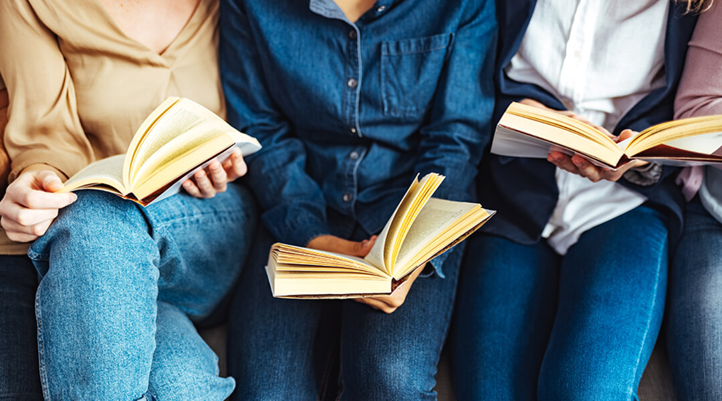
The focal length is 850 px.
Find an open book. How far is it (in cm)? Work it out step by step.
Position in the image: (385, 257)
Opposite edges: (274, 292), (493, 212)
Size in the image = √((493 − 274)² + (292 − 212)²) = 233 px
Actual size ≈ 26.4 cm
Distance from the camera = focal length × actual size ÷ size in the image = 850 × 26.4 ÷ 233 = 96.3 cm
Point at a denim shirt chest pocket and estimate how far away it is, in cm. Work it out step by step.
Position in the image: (412, 73)
Opposite edges: (389, 115), (435, 35)
Size in the image = √((435 − 389)² + (115 − 35)²) = 92 px
Actual size ≈ 12.8 cm
Distance from the camera = focal length × actual size ÷ size in the image = 850 × 12.8 ÷ 92 = 118.3 cm
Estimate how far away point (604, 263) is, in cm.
110.8
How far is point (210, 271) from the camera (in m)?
1.170
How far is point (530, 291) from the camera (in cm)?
115.8
